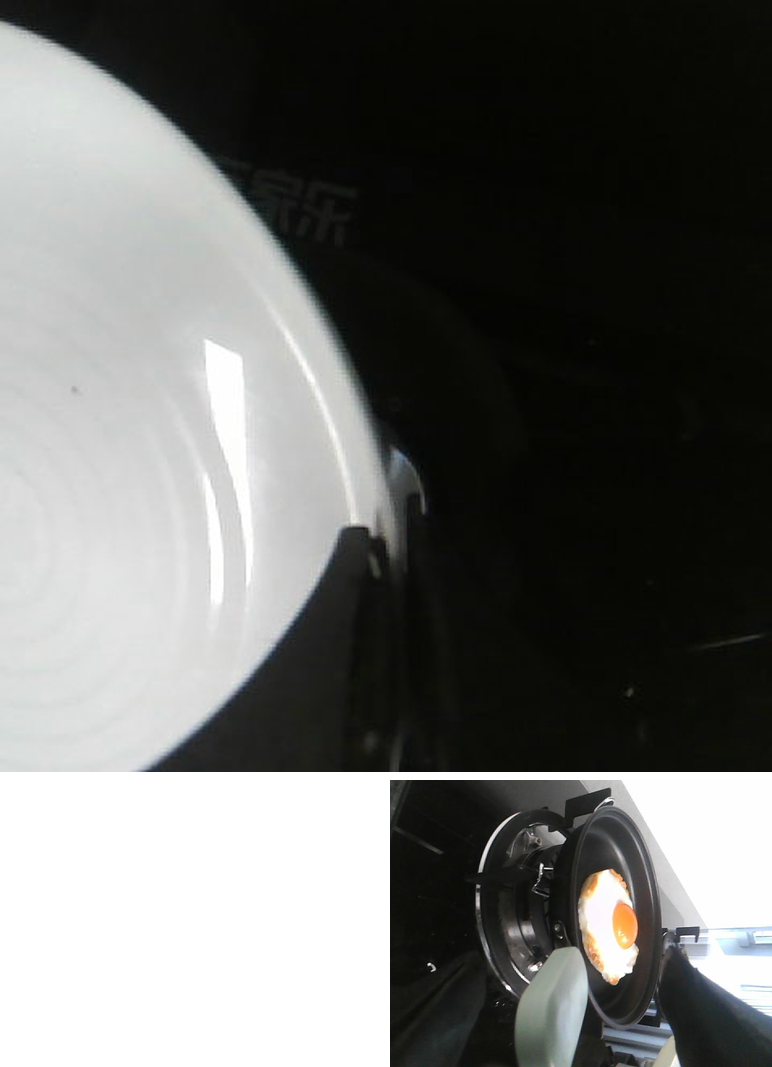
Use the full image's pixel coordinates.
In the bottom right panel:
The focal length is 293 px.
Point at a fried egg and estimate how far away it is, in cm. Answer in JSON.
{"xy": [610, 925], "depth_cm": 23.9}
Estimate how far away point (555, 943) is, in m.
0.177
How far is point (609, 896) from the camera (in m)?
0.238
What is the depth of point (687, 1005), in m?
0.087
